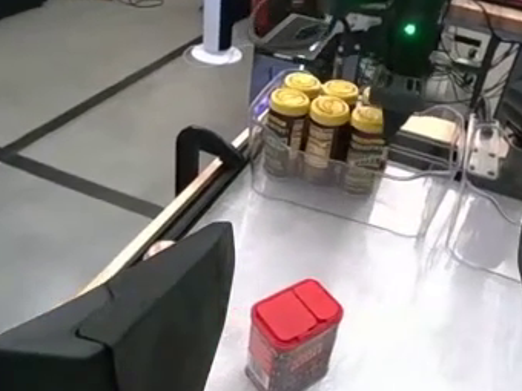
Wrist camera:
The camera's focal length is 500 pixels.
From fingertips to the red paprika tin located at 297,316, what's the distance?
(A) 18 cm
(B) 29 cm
B
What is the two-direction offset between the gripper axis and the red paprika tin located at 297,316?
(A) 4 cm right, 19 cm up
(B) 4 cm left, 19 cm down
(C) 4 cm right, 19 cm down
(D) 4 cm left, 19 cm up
B
